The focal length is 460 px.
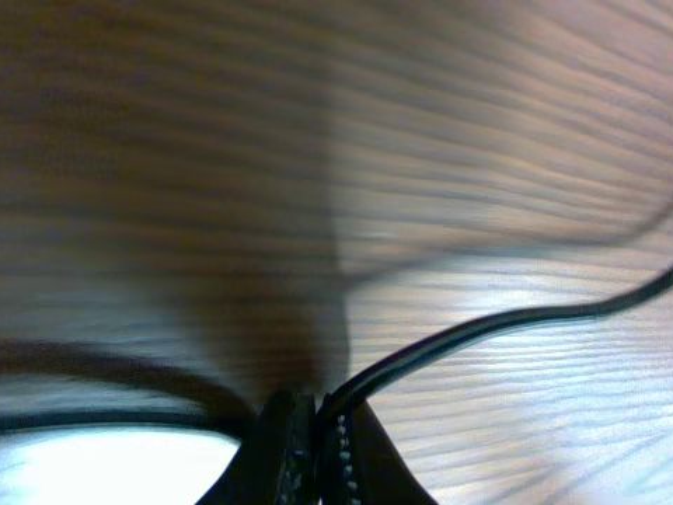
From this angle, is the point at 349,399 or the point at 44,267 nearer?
the point at 44,267

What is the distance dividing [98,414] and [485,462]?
5.11 inches

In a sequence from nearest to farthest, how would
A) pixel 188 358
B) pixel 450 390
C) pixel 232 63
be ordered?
pixel 232 63 < pixel 188 358 < pixel 450 390

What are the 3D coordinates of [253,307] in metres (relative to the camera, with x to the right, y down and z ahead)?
(-0.014, 0.010, 0.078)

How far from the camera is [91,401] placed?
7.3 cm

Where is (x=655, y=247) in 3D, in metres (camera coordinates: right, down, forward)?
(0.089, -0.001, 0.131)

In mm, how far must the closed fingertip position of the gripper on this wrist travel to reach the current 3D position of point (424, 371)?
32

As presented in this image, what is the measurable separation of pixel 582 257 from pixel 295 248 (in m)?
0.079

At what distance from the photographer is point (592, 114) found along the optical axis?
0.300 ft

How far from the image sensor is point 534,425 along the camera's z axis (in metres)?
0.158

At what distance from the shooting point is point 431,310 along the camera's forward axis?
0.329 feet

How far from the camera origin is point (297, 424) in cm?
8.2

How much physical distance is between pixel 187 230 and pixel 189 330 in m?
0.019

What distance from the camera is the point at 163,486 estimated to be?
3.57 inches

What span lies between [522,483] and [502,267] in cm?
12.4

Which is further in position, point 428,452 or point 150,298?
point 428,452

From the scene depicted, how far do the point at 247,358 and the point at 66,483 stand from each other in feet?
0.129

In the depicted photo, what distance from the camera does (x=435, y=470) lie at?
0.468ft

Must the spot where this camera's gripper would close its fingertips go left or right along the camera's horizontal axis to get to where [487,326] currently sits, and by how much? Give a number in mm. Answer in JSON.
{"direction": "right", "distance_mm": 43}

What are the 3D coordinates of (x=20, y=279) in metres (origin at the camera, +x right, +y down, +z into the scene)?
(-0.042, 0.004, 0.058)

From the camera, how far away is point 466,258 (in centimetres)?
9.7

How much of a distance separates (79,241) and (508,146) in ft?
0.242

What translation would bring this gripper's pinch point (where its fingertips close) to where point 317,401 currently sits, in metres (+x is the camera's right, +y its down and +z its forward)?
(0.002, -0.002, 0.003)

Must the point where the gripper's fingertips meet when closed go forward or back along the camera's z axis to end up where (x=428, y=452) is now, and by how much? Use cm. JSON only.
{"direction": "forward", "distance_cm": 3.9}

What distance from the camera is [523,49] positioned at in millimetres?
76

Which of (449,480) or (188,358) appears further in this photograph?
(449,480)

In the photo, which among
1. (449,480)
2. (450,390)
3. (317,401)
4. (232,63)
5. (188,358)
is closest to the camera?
(232,63)
